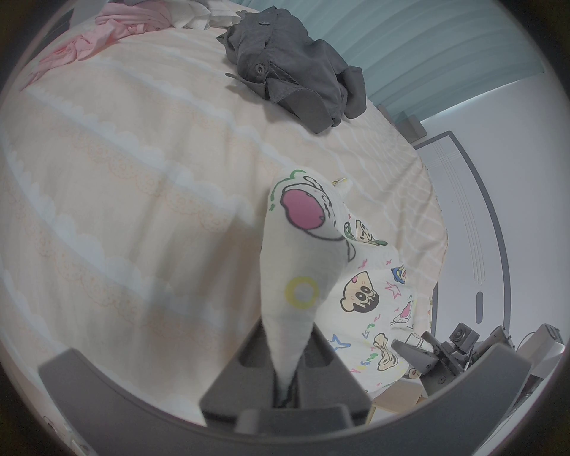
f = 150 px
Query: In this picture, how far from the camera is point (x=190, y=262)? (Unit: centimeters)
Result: 9.0 cm
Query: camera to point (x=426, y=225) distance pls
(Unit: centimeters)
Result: 44.9 cm
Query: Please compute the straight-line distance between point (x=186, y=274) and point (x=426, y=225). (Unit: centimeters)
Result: 69.8 cm
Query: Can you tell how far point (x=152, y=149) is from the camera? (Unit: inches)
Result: 3.4 in
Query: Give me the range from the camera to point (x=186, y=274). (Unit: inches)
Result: 3.4 in
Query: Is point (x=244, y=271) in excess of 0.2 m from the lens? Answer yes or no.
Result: No
